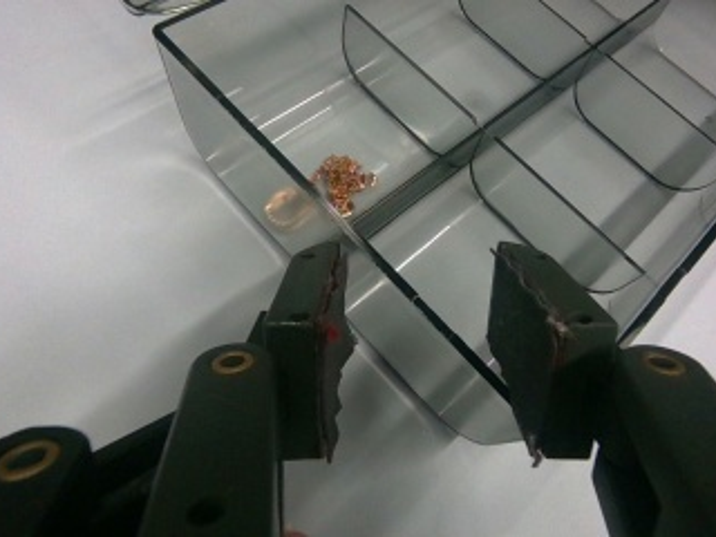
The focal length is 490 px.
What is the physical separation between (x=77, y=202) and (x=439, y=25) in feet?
0.47

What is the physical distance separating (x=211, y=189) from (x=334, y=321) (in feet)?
0.28

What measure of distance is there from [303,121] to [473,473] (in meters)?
0.12

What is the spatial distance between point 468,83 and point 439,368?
0.12m

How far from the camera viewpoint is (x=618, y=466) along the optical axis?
0.205 ft

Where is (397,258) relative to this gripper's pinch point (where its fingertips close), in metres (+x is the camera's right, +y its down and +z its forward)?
(-0.002, -0.011, 0.032)

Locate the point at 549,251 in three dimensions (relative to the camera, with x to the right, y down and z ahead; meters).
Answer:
(0.061, -0.005, 0.153)

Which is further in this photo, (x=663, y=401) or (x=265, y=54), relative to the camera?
(x=265, y=54)

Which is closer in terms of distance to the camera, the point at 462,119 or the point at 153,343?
the point at 153,343

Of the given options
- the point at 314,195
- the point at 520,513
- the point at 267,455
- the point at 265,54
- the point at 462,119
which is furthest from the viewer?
the point at 462,119

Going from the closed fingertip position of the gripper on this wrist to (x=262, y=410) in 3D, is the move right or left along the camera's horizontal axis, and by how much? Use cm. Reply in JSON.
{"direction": "left", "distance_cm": 2.5}

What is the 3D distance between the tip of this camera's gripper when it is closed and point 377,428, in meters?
0.04

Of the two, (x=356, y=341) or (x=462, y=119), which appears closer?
(x=356, y=341)

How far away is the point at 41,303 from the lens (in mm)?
130

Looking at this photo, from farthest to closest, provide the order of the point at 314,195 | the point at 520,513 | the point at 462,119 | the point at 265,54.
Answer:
the point at 462,119 > the point at 265,54 > the point at 520,513 > the point at 314,195

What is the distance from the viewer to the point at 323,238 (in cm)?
11.1

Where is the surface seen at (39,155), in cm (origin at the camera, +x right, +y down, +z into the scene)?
(-9.5, -3.4, 14.7)

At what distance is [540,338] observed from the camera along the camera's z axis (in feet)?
0.24

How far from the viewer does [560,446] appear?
2.88 inches

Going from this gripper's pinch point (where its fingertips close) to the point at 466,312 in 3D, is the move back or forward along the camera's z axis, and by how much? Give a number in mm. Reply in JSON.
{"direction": "forward", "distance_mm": 28}

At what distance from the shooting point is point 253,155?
0.11 metres

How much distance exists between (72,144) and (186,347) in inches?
2.93

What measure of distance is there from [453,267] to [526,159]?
51mm

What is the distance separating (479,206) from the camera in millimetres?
155

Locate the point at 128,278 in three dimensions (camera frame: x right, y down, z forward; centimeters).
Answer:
(-6.3, 0.3, 13.5)

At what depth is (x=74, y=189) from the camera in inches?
5.66

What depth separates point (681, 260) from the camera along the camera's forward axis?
0.354 ft
